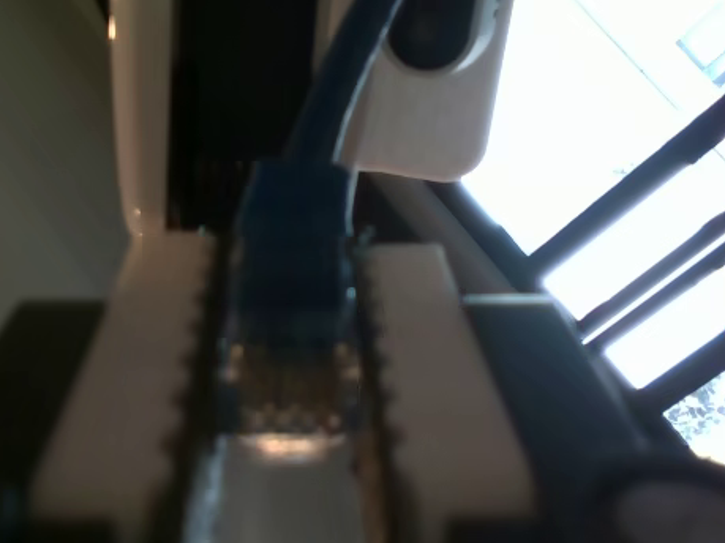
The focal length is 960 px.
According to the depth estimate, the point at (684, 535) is 7 cm from the camera.
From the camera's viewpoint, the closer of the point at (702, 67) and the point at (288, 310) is the point at (288, 310).
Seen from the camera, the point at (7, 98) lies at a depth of 221 cm.
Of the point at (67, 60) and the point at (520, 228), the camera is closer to the point at (67, 60).
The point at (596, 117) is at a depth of 257 cm.
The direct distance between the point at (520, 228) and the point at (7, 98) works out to 138 cm.
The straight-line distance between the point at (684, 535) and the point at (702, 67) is 261 cm.
